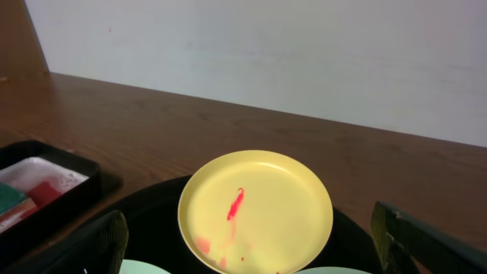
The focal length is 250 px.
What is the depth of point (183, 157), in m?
0.445
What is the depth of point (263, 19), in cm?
54.7
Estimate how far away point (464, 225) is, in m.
0.321
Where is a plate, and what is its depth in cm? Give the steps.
Location: (256, 209)
Edges: (178, 212), (332, 212)
Apparent size = 332 - 178 = 154 px
True size ~ 18.5 cm
Depth = focal length * true size / apparent size = 250 * 18.5 / 154 = 30.0 cm
